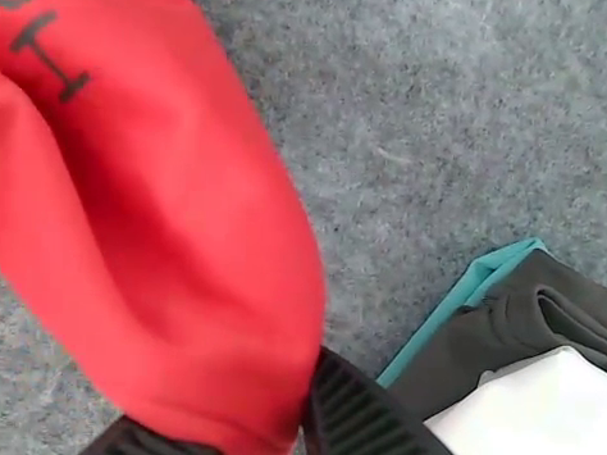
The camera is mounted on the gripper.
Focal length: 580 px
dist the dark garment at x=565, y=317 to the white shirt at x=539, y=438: 4.1cm
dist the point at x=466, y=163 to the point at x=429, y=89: 3.3cm
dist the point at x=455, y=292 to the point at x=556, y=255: 4.7cm
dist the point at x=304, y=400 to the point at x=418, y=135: 13.3cm
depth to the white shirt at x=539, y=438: 18.4cm
